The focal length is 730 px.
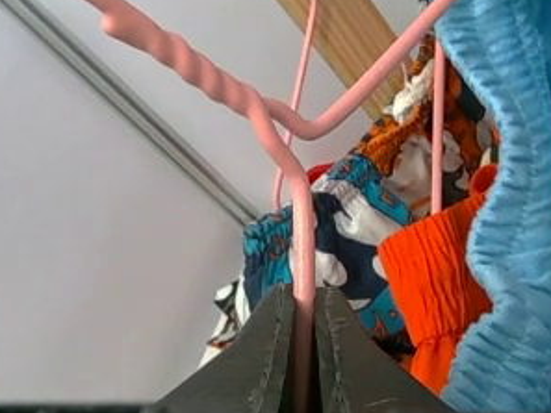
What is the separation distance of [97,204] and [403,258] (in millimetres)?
821

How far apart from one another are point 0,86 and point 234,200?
15.99 inches

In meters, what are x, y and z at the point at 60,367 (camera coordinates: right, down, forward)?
(-0.287, 0.215, 0.975)

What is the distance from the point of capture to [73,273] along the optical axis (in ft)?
3.300

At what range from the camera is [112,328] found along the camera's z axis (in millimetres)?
1039

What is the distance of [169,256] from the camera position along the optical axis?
1.128 metres

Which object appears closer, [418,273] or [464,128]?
[418,273]

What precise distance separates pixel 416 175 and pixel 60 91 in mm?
687

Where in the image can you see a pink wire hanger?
(264, 117)

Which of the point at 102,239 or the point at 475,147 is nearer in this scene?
the point at 475,147

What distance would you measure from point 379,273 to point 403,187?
2.37 inches

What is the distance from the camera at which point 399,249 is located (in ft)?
0.940

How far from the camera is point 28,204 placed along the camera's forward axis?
3.187ft

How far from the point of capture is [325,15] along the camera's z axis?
17.31 inches

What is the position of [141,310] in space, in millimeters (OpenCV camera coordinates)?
(-197, 153, 1080)

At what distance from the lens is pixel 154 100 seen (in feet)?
3.445

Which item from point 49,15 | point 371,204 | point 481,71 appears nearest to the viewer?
point 481,71

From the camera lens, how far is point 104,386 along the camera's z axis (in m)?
1.020
